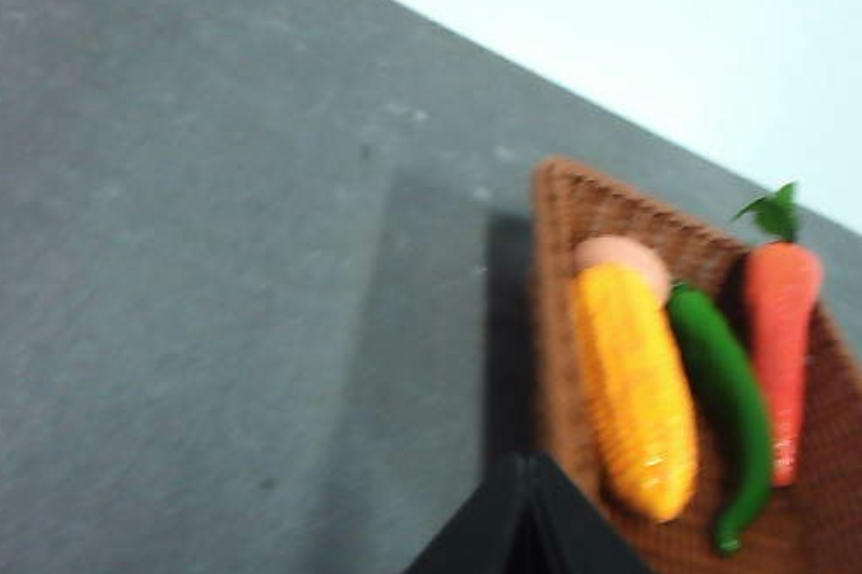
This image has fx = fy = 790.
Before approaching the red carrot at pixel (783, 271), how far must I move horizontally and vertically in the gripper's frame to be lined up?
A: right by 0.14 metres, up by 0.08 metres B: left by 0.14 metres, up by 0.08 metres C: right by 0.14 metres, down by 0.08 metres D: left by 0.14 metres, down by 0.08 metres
C
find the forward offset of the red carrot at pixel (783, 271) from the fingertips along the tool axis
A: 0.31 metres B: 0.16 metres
A
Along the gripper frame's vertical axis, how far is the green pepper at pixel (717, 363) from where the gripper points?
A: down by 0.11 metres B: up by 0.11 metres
A
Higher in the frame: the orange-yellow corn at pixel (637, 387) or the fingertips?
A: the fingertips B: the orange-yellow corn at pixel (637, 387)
B
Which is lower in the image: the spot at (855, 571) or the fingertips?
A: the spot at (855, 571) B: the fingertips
A
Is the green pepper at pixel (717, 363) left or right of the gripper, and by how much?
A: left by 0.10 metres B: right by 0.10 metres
B
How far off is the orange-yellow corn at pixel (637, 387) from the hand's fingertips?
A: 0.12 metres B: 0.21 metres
B
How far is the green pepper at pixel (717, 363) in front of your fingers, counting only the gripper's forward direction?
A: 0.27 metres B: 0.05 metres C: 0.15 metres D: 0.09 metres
A
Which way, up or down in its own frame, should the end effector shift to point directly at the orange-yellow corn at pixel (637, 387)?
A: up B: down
B
